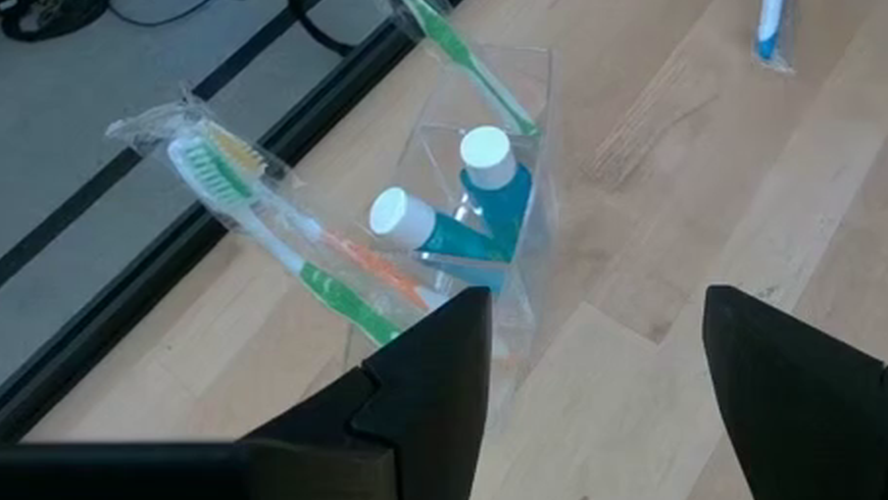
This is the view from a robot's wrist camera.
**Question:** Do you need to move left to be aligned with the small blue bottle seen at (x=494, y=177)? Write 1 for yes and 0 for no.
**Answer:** 1

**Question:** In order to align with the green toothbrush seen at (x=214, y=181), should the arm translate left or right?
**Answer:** Left

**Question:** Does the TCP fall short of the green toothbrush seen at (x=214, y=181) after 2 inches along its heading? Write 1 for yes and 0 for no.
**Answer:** 1

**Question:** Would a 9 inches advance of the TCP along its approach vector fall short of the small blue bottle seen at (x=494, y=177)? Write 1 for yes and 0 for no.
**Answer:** 0

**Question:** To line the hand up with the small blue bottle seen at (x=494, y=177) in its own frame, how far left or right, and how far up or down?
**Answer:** Left by 1.1 inches, then down by 1.3 inches

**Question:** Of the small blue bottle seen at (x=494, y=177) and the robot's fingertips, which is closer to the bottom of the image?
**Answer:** The robot's fingertips

